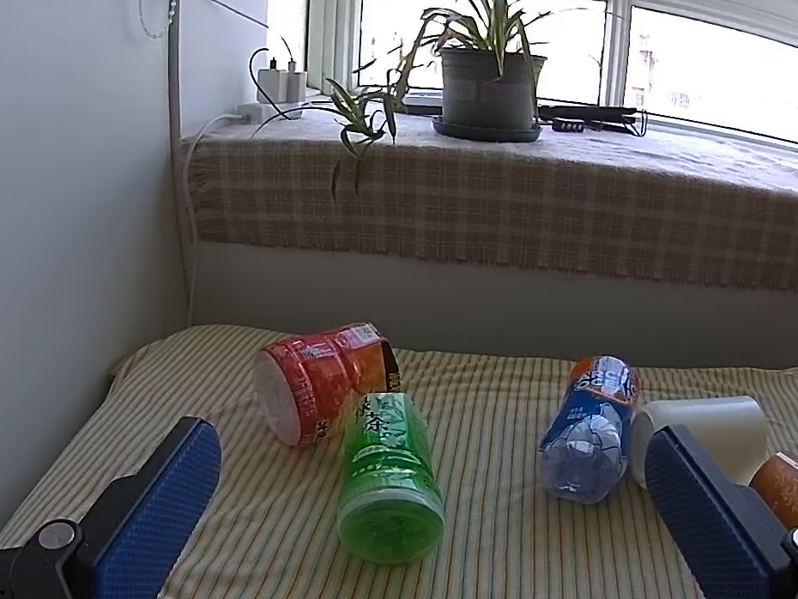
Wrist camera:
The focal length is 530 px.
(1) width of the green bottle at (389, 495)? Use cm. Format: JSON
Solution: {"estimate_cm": 5.5}
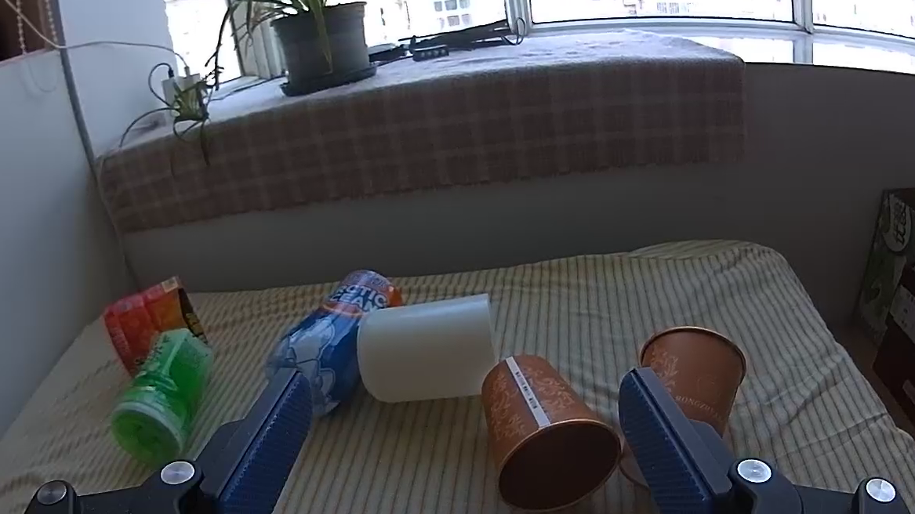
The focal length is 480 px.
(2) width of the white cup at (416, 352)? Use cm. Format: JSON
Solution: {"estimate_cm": 9.3}
